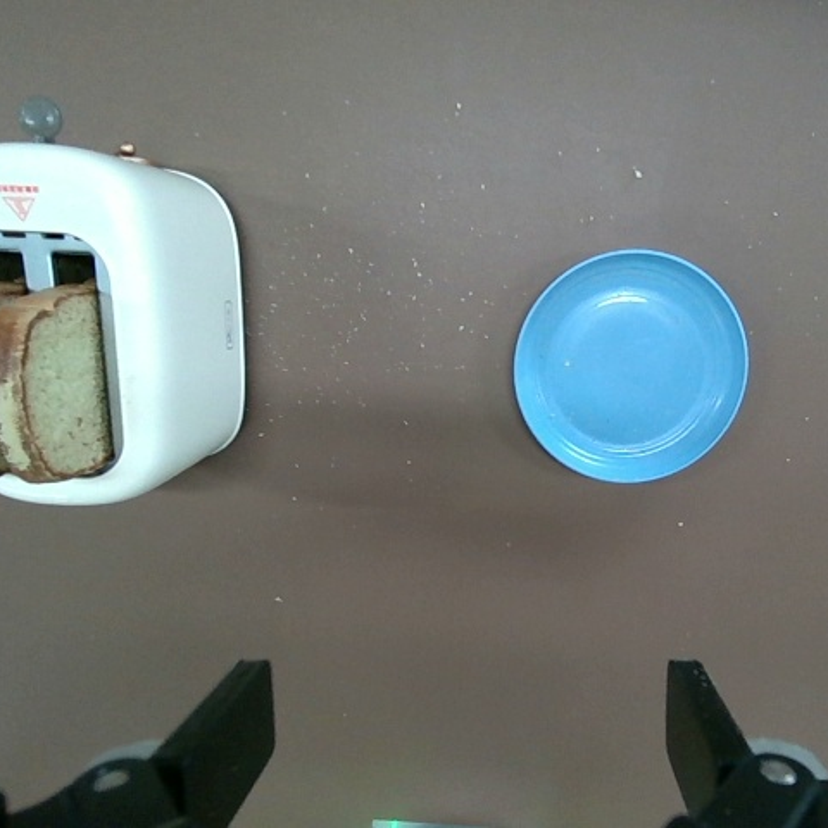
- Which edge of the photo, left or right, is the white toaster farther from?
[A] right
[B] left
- [A]
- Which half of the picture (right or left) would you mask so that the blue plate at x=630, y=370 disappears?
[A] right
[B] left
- [A]
